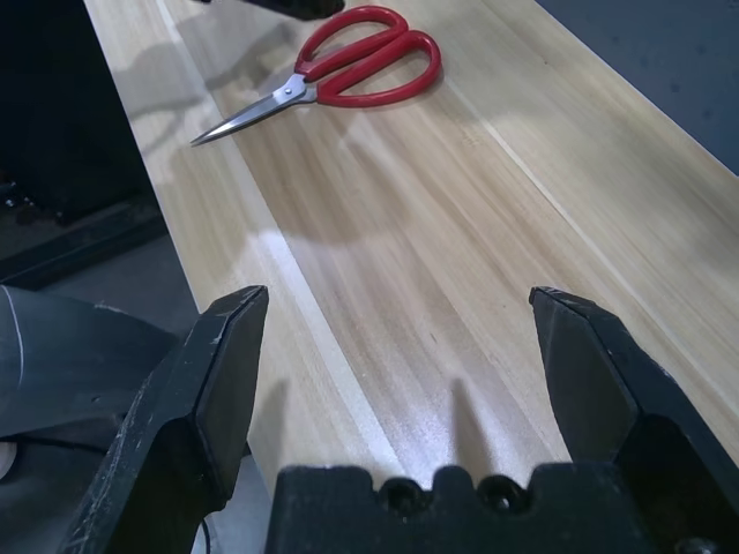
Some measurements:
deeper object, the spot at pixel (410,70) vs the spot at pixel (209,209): The spot at pixel (410,70)
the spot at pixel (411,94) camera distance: 286mm
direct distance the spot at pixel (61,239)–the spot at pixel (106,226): 84mm
